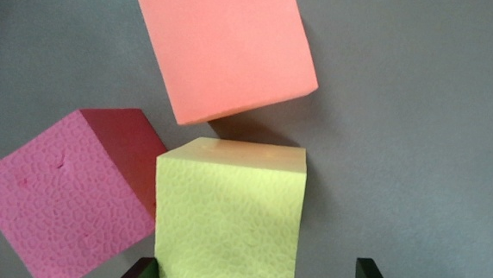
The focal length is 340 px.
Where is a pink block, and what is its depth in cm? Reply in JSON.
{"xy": [73, 194], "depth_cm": 13.9}
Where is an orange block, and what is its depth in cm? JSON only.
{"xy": [224, 25], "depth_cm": 13.0}
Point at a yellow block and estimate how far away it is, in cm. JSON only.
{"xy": [231, 224], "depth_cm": 13.4}
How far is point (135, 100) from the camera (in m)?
0.194
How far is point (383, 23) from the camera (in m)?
0.187
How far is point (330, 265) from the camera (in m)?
0.202
